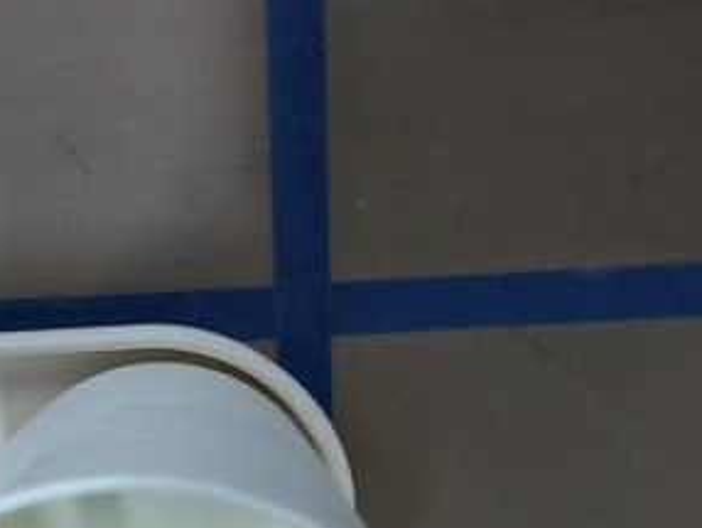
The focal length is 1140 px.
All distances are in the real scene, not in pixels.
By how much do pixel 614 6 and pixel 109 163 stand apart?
9.2 centimetres

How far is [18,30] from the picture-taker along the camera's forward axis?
0.190 m

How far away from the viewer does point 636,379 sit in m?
0.215

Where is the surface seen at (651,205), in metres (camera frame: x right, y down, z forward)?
(0.054, -0.010, 0.209)

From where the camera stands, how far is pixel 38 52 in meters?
0.191

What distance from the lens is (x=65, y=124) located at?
0.636 ft

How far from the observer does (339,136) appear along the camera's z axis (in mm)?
200

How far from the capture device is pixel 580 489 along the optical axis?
21.8 cm

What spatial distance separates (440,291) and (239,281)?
0.036 m

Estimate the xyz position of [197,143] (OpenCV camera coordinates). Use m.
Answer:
(-0.027, -0.021, 0.197)

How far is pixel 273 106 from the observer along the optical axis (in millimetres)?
197

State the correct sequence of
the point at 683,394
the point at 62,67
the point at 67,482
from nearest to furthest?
the point at 67,482
the point at 62,67
the point at 683,394

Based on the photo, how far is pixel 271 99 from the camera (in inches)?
7.76

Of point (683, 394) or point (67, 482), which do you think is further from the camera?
point (683, 394)

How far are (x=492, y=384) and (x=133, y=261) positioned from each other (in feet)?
0.228

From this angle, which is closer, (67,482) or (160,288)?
(67,482)

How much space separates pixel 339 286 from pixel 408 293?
0.013 m

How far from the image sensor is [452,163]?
20.3cm

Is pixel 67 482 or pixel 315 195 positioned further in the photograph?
pixel 315 195

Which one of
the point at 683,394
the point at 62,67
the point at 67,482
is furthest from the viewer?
the point at 683,394

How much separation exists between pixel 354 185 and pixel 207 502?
0.063 metres

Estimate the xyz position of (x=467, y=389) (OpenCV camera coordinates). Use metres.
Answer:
(0.021, 0.023, 0.212)

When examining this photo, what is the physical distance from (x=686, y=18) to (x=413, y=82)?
4.8 centimetres
